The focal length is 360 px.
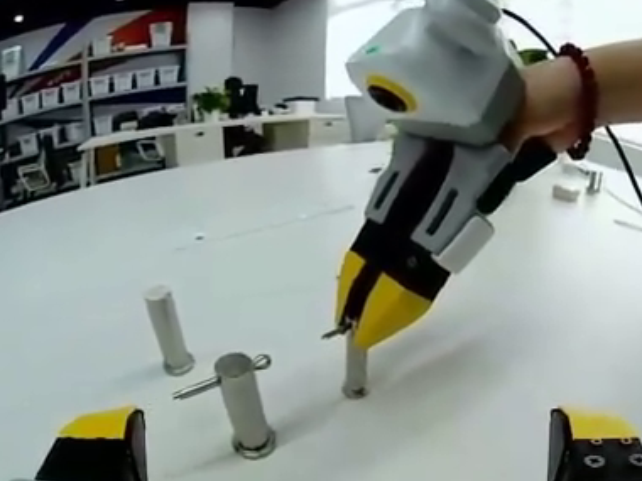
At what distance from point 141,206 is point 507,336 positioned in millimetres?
638

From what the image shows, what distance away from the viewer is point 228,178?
2.690 ft

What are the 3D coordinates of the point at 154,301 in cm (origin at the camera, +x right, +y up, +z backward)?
(-10.8, -3.8, -21.3)

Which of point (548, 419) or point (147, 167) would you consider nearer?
point (548, 419)

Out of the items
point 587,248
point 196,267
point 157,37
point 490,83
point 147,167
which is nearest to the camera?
point 490,83

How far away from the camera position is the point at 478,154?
0.16 meters

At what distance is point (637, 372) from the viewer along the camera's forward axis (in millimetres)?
198

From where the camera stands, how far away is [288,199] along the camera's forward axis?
63.1 centimetres

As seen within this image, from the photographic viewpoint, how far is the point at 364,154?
1.09m

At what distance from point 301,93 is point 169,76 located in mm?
1946

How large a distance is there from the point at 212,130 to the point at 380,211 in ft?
9.43

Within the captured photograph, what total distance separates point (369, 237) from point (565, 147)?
138 mm

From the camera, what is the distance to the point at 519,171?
0.18m

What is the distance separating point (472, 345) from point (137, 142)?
4.54m

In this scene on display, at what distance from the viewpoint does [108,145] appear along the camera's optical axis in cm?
396.8

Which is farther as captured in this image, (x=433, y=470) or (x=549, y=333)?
(x=549, y=333)

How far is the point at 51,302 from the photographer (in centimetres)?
31.4

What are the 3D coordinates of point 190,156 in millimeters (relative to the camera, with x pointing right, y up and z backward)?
(-1073, 696, -2744)

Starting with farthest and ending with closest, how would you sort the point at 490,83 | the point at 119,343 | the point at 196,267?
the point at 196,267 > the point at 119,343 > the point at 490,83

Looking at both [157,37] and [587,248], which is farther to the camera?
[157,37]

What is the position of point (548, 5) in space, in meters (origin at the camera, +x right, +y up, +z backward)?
(1.540, 1.670, -1.713)

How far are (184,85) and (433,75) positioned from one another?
534.2cm

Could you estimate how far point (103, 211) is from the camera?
0.61 metres
